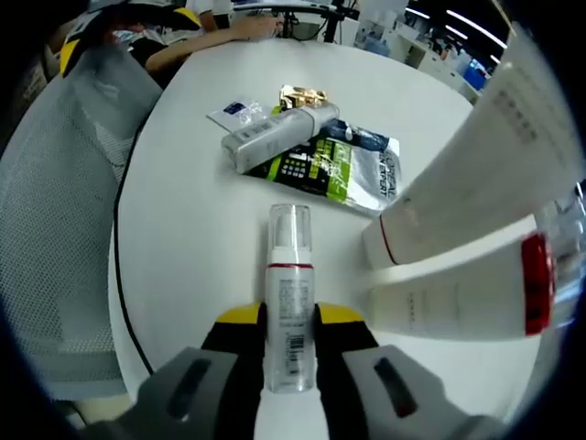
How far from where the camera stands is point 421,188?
85 mm

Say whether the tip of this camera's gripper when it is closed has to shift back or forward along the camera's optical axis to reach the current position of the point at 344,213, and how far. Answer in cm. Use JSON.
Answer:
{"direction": "forward", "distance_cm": 3.3}

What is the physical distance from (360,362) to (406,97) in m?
0.43

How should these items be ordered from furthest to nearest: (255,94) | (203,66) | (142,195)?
(203,66)
(255,94)
(142,195)

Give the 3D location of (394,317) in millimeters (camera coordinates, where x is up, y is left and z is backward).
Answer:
(-62, -65, -98)

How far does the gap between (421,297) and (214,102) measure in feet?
0.96

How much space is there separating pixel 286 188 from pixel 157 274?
13.2cm

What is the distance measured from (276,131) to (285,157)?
3.0cm

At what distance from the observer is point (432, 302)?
0.07m

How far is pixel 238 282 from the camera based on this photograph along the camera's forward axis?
13.0 centimetres

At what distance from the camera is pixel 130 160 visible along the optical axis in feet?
0.53

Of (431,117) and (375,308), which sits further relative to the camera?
(431,117)

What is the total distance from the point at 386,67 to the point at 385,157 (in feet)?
1.38

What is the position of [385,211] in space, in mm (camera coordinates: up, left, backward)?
(6, -66, -122)

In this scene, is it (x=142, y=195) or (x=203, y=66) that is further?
(x=203, y=66)

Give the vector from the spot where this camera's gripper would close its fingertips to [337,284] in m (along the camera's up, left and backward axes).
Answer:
(0.007, -0.024, -0.009)

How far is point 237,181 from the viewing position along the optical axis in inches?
6.37

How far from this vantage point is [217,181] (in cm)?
16.0

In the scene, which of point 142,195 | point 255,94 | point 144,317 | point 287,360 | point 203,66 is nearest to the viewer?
point 287,360

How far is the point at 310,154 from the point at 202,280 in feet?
0.47

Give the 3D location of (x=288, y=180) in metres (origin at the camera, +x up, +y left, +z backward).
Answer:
(0.034, 0.002, -0.162)

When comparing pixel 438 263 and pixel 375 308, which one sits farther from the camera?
pixel 438 263

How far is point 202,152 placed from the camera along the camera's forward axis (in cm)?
17.2

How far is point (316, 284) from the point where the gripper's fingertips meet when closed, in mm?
13

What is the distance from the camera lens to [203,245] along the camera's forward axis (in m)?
0.14

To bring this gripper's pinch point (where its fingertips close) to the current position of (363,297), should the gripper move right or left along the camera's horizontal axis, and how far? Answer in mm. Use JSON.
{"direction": "right", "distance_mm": 46}

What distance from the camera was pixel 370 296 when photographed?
0.13 metres
